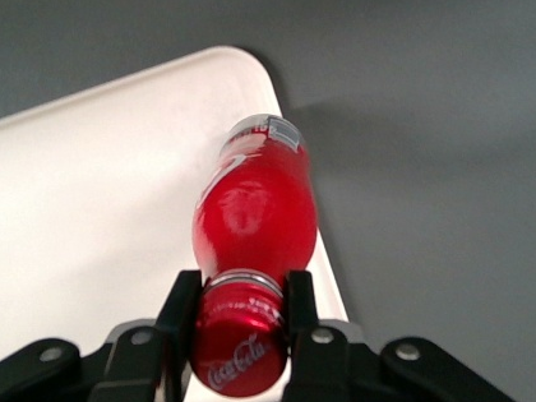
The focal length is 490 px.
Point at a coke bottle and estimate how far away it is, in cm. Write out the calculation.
Location: (253, 212)
Edges: (195, 255), (311, 256)
Span in pixels = √((311 − 195)² + (256 − 255)²) = 116 px
Physical span ≈ 4.1 cm
Depth = focal length × physical span / span in pixels = 490 × 4.1 / 116 = 17.3 cm
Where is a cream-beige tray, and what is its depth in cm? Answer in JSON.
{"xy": [9, 220], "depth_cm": 36.8}
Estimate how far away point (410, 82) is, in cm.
34.2
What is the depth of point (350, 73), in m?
0.343
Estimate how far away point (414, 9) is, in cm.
33.5
